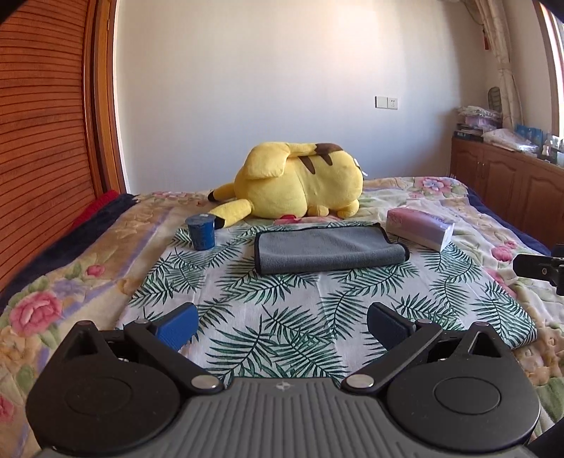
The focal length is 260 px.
From one end to the other, the blue cylindrical container is roughly 8.0 cm.
The direct distance between the blue cylindrical container at (200, 224) and the floral bedspread at (94, 288) works out to 26.4 cm.
Measured from the camera, the closer of the large yellow plush and the floral bedspread at (94, 288) is the floral bedspread.
The depth at the blue cylindrical container is 52.7 cm.
